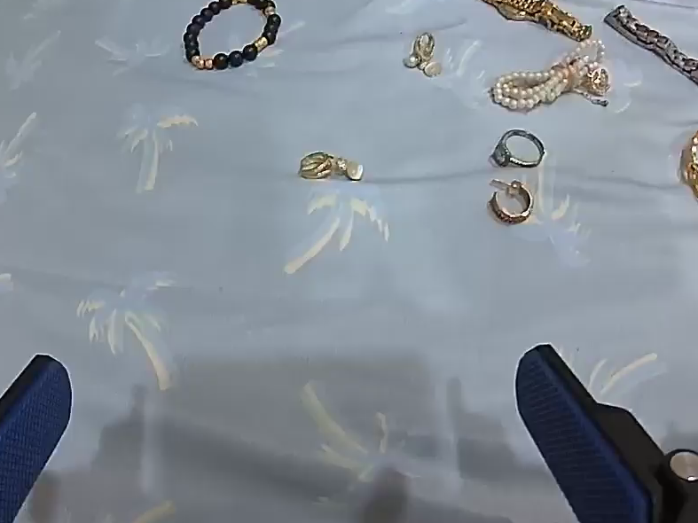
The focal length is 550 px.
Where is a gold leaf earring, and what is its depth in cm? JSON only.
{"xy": [331, 167], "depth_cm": 23.1}
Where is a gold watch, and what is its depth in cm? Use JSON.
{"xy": [533, 11], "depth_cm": 27.6}
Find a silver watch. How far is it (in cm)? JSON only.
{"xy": [679, 57], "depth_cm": 24.5}
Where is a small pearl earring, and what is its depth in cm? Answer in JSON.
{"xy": [422, 54], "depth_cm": 26.7}
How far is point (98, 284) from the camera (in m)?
0.211
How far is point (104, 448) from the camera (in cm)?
17.0
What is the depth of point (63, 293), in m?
0.211
